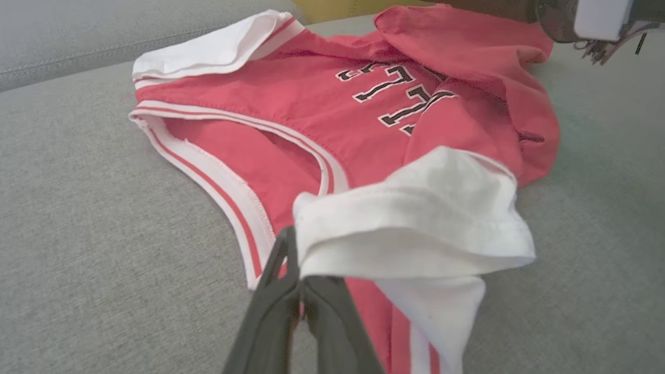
(1) Quick check: how far is the spot at pixel (x=110, y=119) from the spot at pixel (x=55, y=171), in inches?
Solution: 2.3
(2) Is the spot at pixel (x=110, y=119) nearer the camera than the spot at pixel (x=607, y=157), or is it the reverse?
Solution: spot at pixel (x=110, y=119)
(3) How far from the camera would you say the spot at pixel (x=55, y=171) is, in inches?
Solution: 7.2
(4) How far off is the spot at pixel (x=462, y=92) from whoever took this picture, in inches?
Solution: 9.7
(5) I need the actual distance from the spot at pixel (x=215, y=212) to the spot at pixel (x=585, y=233), not the on-screen one. (in inches)
Solution: 8.7
(6) How far is the spot at pixel (x=462, y=92) from the spot at pixel (x=118, y=157), in inches?
Solution: 9.5
